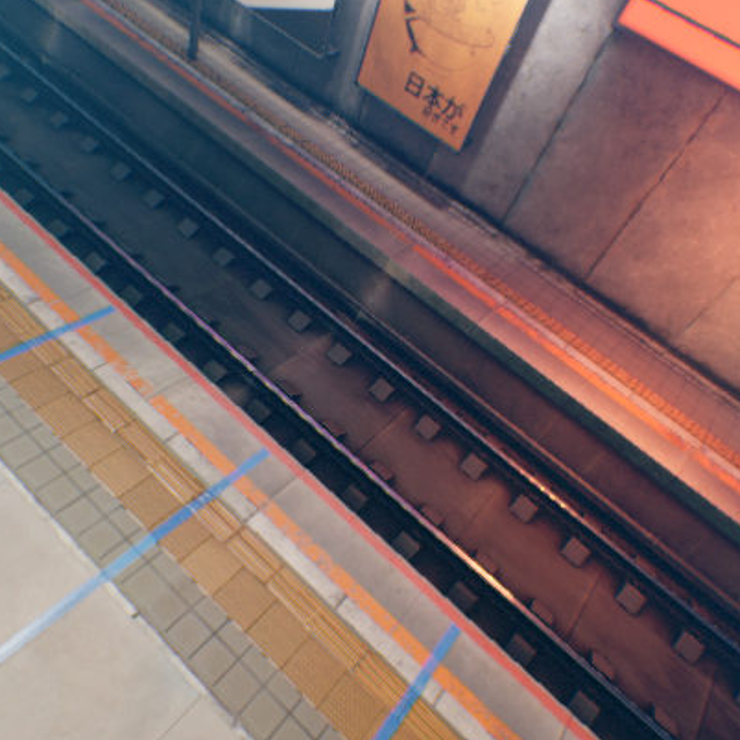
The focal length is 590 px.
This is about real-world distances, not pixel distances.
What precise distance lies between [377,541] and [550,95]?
27.4ft

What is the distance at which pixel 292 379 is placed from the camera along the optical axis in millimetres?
9882

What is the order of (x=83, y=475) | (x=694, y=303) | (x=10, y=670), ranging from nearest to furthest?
1. (x=10, y=670)
2. (x=83, y=475)
3. (x=694, y=303)

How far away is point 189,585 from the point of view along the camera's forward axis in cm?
603

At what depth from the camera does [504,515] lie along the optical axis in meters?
9.41

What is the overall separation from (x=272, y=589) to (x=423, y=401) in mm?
4787

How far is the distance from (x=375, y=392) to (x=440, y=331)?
5.75 feet

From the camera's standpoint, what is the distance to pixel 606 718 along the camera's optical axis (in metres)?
7.78

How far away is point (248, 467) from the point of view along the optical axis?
23.4 feet

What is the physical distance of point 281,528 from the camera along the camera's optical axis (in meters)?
6.77

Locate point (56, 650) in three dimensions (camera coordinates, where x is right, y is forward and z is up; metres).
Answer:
(-2.86, 5.28, -2.55)

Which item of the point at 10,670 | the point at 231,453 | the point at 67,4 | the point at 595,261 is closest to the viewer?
the point at 10,670

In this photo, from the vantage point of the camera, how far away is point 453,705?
6078 mm

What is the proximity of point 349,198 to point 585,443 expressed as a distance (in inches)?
252

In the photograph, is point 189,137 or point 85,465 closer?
point 85,465

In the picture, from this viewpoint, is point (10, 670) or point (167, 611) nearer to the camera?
point (10, 670)

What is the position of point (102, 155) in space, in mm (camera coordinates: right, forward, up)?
(-5566, 12193, 4426)

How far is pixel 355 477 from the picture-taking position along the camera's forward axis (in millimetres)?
8822

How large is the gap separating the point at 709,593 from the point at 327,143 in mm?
11168

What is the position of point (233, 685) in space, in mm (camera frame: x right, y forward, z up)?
(-1310, 5570, -3013)

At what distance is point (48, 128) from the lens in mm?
12241

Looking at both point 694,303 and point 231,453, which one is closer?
point 231,453

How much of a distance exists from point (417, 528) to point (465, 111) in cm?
750
